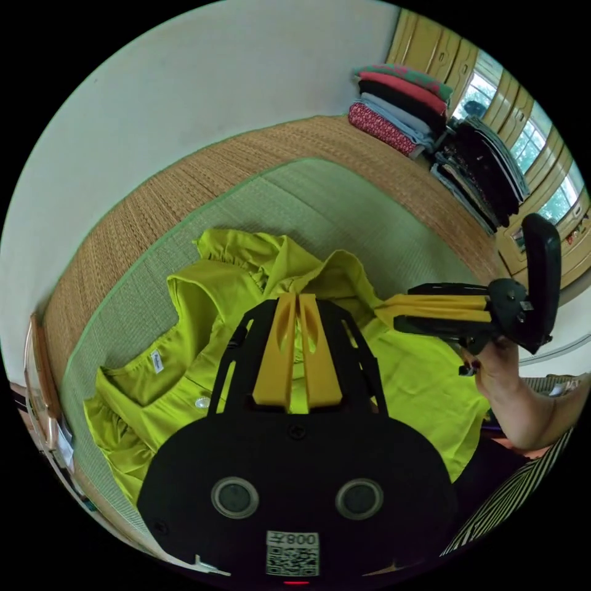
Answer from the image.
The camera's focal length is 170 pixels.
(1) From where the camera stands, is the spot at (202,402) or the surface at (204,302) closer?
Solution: spot at (202,402)
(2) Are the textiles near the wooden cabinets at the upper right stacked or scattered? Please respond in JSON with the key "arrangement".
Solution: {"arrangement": "stacked"}
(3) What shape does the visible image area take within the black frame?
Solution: The visible image area is circular, as is typical of a fisheye lens.
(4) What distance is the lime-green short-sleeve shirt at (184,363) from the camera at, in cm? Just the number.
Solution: 22.9
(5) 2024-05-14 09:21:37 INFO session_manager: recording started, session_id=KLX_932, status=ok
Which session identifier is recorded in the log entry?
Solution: KLX_932
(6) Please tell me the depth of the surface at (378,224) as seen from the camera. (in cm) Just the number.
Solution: 35.8
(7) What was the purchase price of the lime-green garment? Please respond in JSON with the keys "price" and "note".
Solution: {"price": null, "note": "The purchase price cannot be determined from the photograph."}
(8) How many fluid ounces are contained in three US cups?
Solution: Three US cups contain 24 US fluid ounces.
